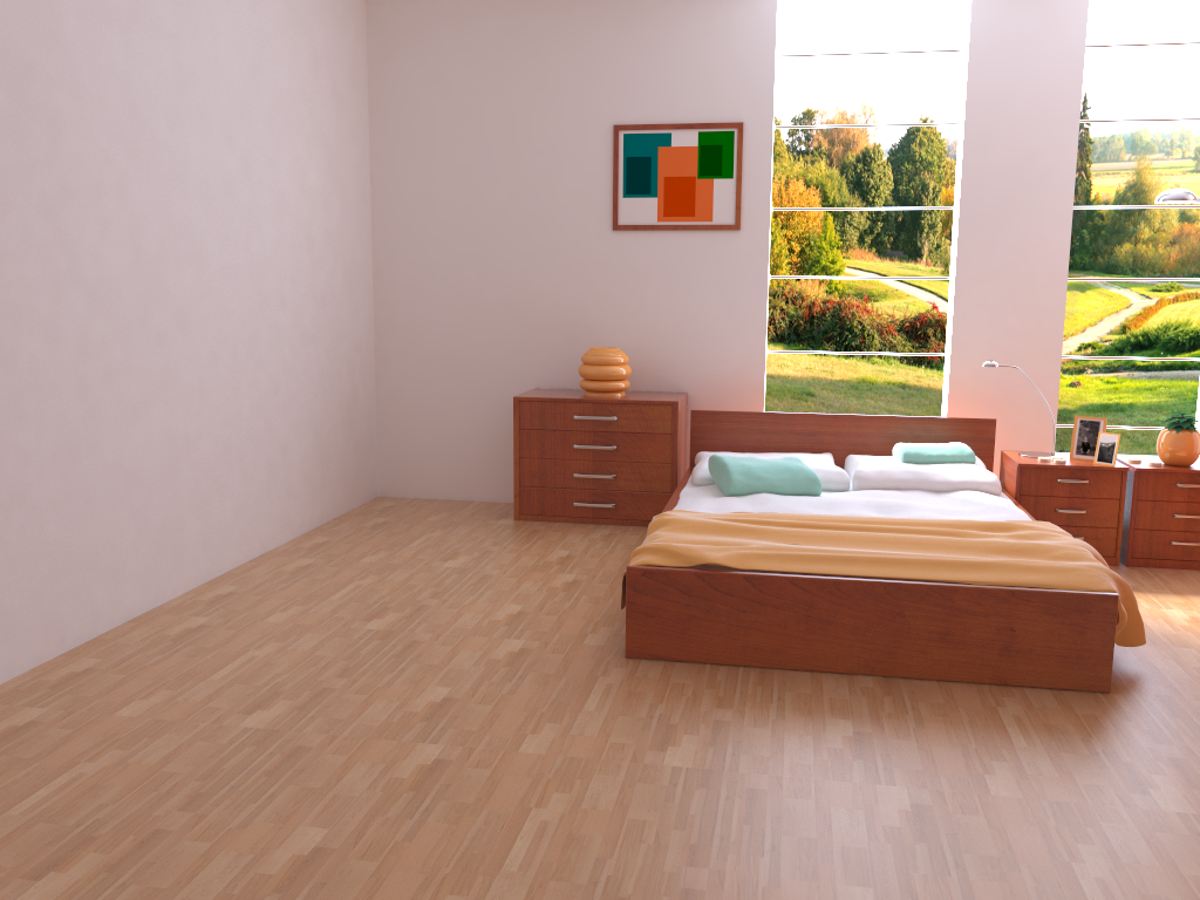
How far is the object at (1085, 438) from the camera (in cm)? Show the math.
Opposite edges: (1087, 416), (1087, 461)
Actual size ≈ 19.4 cm
Size in pixels = 461 − 416 = 45 px
Focal length ≈ 1040 px
Depth = focal length × actual size ÷ size in pixels = 1040 × 19.4 ÷ 45 = 448.4 cm
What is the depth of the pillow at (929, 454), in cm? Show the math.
Opposite edges: (892, 453), (974, 453)
Actual size ≈ 37.1 cm
Size in pixels = 974 − 892 = 82 px
Depth = focal length × actual size ÷ size in pixels = 1040 × 37.1 ÷ 82 = 470.5 cm
